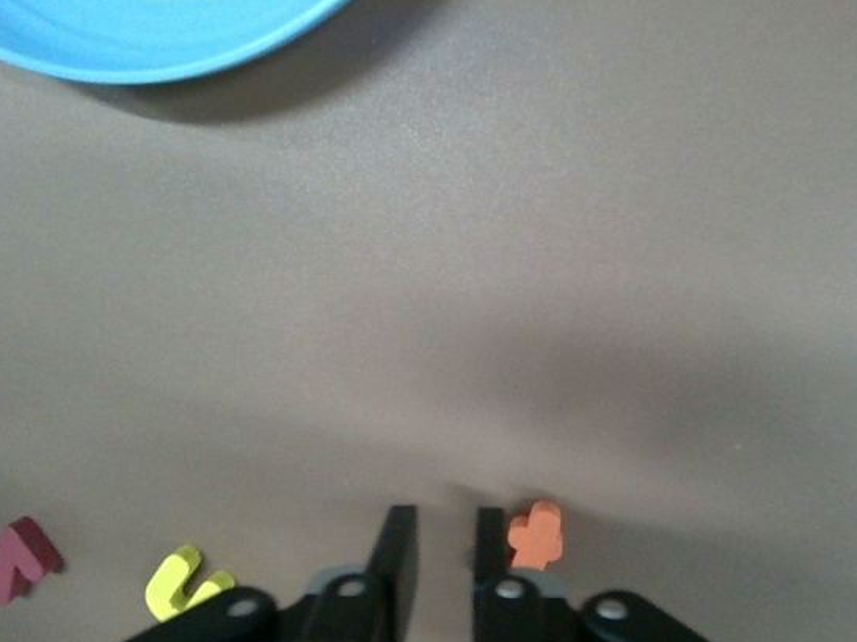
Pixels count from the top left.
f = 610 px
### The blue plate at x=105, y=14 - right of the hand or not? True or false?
False.

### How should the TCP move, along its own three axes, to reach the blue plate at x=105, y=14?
Left by 10.0 cm, then up by 14.7 cm, then forward by 2.8 cm.

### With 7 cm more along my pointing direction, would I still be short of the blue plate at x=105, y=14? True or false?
False.

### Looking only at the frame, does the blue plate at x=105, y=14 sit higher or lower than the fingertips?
Higher.

